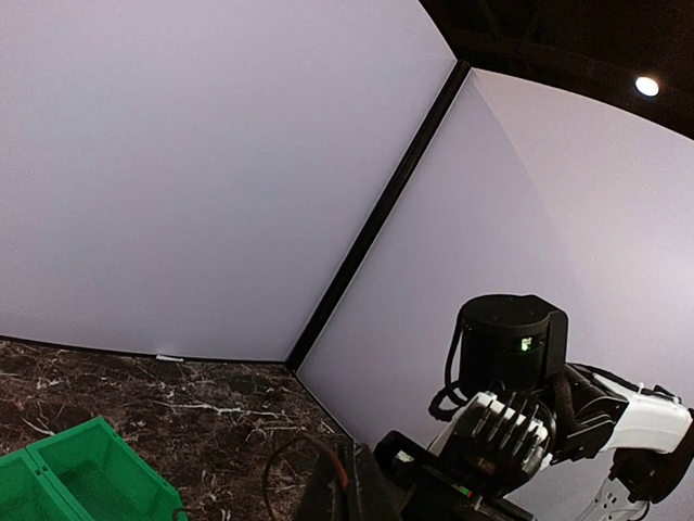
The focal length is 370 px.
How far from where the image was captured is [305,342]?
3.288ft

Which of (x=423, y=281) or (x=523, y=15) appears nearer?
(x=423, y=281)

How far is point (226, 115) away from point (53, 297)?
43.4 centimetres

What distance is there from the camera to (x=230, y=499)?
45.7cm

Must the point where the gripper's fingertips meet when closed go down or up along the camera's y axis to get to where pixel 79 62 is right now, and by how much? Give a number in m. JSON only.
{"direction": "up", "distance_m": 0.332}

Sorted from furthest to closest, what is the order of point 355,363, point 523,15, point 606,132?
1. point 523,15
2. point 355,363
3. point 606,132

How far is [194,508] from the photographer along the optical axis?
16.09 inches

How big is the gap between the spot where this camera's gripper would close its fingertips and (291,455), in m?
0.624

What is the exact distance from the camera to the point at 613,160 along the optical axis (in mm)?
601

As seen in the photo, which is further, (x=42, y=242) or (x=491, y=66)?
(x=491, y=66)

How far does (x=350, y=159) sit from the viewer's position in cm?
80.9

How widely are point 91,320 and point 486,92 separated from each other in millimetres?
1016

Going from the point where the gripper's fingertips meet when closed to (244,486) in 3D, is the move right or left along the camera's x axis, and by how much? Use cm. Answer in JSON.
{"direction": "left", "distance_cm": 14.9}

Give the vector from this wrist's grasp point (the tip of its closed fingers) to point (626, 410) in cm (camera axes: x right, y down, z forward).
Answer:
(22.4, 6.3, 12.3)

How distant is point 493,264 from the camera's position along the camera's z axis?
29.23 inches

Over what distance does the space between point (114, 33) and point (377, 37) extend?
0.510 meters

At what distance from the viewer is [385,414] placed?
0.825 m

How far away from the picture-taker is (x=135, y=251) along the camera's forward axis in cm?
58.3

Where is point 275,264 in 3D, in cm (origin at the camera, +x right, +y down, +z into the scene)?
(-13.8, 0.5, 81.9)

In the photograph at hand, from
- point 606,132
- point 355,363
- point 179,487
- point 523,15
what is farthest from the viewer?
point 523,15

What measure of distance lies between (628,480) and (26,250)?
2.976ft

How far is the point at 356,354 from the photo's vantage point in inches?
36.06

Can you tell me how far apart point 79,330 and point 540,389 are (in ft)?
2.313

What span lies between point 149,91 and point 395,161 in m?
0.611

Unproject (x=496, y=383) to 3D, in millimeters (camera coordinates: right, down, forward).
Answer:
(96, 74, 204)

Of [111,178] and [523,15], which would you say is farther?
[523,15]

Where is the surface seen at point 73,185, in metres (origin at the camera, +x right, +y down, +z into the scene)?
(-0.404, -0.117, 0.460)
